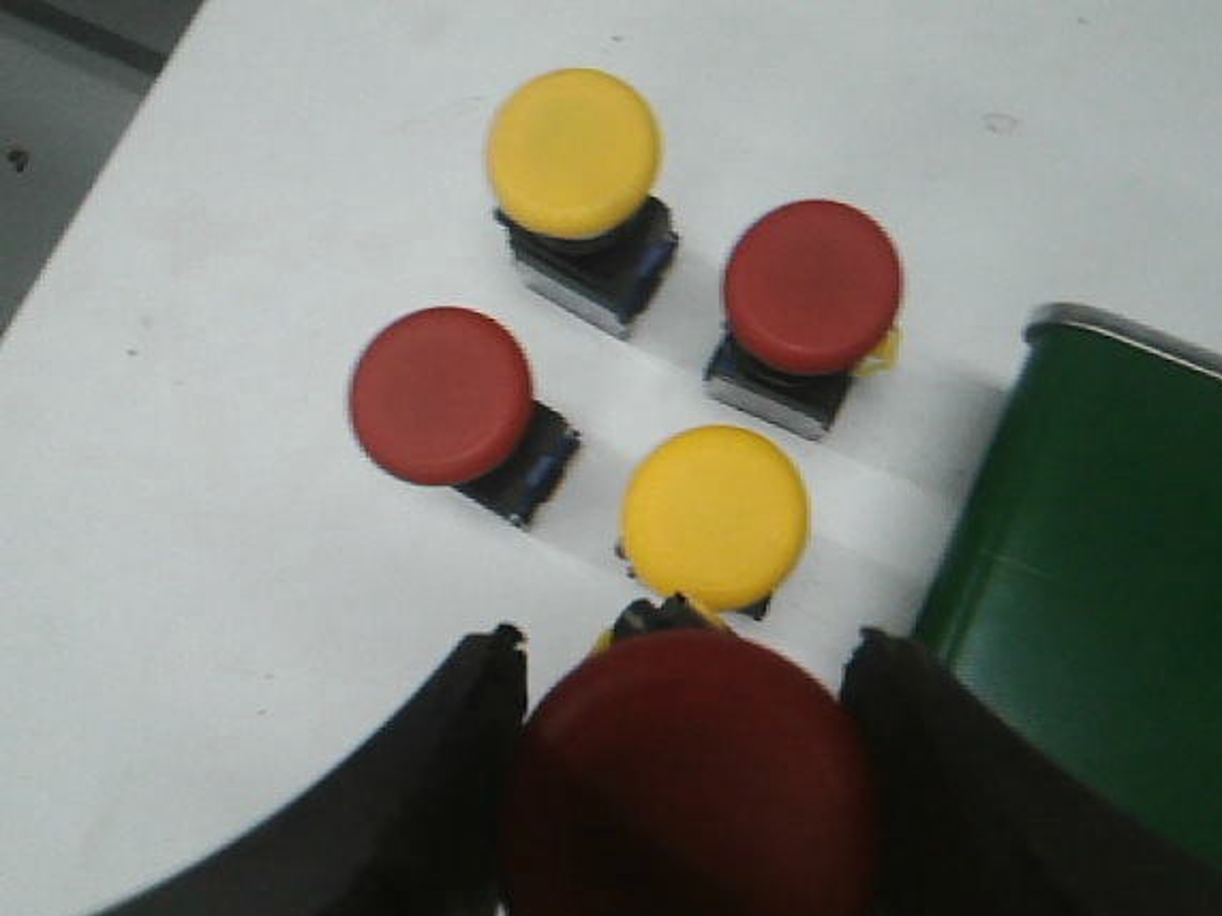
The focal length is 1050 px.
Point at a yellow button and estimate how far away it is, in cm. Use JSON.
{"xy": [572, 155], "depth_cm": 23.0}
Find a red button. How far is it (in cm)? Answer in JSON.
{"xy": [444, 379], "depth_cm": 21.9}
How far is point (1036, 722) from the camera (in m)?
0.210
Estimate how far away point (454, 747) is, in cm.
8.6
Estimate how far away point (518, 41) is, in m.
0.318
